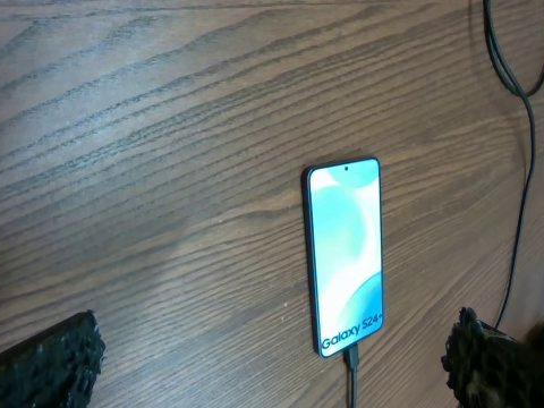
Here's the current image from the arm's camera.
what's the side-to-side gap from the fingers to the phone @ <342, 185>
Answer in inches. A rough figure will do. 2 inches right
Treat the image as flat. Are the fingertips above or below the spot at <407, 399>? above
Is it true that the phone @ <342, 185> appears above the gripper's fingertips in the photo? yes
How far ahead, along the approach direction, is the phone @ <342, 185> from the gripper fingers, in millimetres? 190 millimetres
